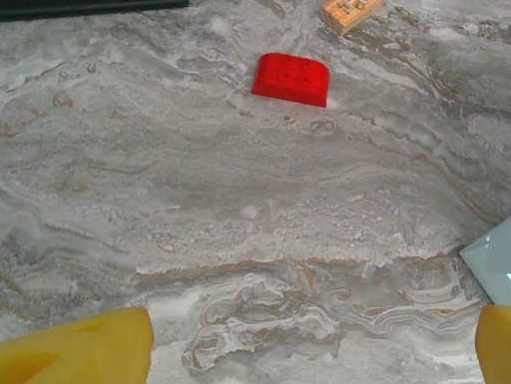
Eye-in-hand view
If paint floods the photo upward from the bottom, does the red block near column 286, row 76 stay clear of it longer than the small wooden block near column 357, row 3?
=> No
If the gripper moved a little to the right in this view, would it get closer to the small wooden block near column 357, row 3?
=> Yes
If I widen the canvas only on the side where the small wooden block near column 357, row 3 lies relative to the gripper, do I extend the right or left edge?
=> Right
If the photo is revealed on screen with an upward wipe, which of the small wooden block near column 357, row 3 or the red block near column 286, row 76 shows up first?
=> The red block
